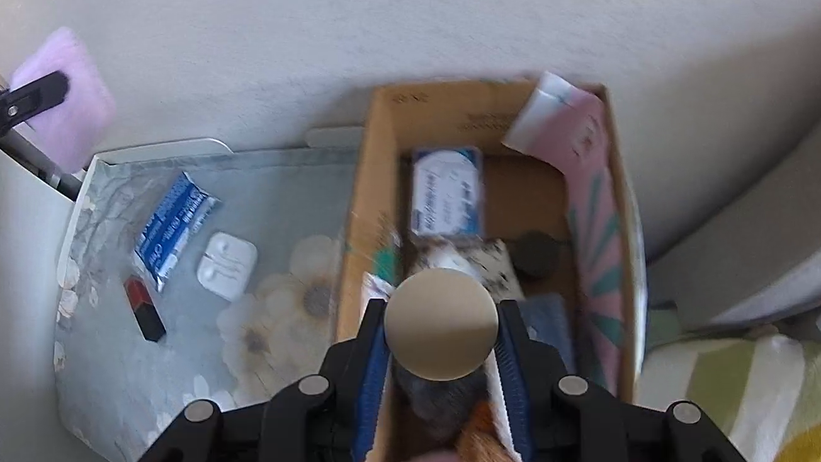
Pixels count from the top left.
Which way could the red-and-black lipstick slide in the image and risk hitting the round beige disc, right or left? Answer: right
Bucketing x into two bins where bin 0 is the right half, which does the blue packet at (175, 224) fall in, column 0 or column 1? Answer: column 1
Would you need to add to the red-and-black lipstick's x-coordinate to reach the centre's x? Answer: yes
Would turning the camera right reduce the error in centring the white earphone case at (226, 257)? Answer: no
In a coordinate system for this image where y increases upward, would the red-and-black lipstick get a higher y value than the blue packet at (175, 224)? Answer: no
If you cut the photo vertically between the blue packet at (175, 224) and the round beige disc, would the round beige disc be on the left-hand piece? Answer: no
